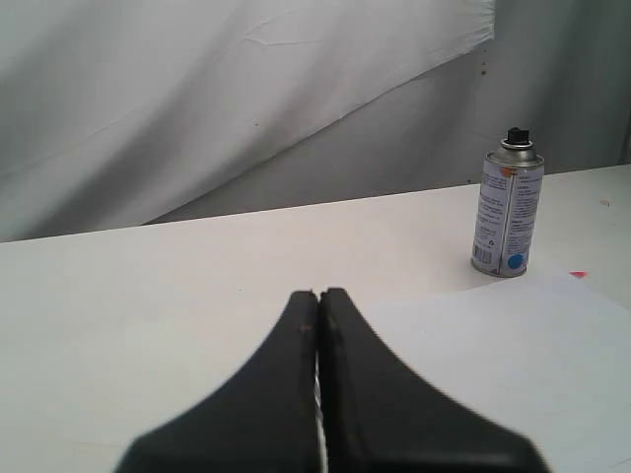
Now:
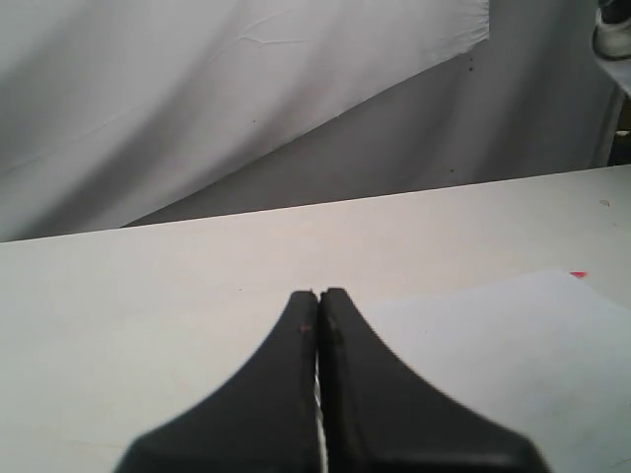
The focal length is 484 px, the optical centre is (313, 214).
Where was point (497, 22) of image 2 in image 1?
[499, 22]
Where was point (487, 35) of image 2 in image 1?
[491, 35]
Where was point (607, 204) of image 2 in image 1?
[610, 204]
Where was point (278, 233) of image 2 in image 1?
[280, 234]
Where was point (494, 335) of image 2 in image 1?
[493, 336]
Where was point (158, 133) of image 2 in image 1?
[161, 135]
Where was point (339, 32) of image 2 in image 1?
[341, 33]
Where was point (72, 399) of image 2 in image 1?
[74, 400]
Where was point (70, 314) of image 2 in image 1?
[73, 316]
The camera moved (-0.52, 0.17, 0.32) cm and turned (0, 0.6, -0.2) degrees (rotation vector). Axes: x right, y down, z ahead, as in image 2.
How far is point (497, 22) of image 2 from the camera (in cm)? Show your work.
Same point in image 1: (499, 22)
Lens distortion: small
Without the rotation = (499, 22) rotated by (0, -0.6, 0.2) degrees = (494, 23)
Disparity in x = 494 − 497 = -3 px, too small to triangulate
Estimated depth ≈ 104.1 cm
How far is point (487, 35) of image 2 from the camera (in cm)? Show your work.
Same point in image 1: (491, 35)
Lens distortion: small
Without the rotation = (491, 35) rotated by (0, -0.6, 0.2) degrees = (486, 36)
Disparity in x = 486 − 487 = -1 px, too small to triangulate
Estimated depth ≈ 102.5 cm
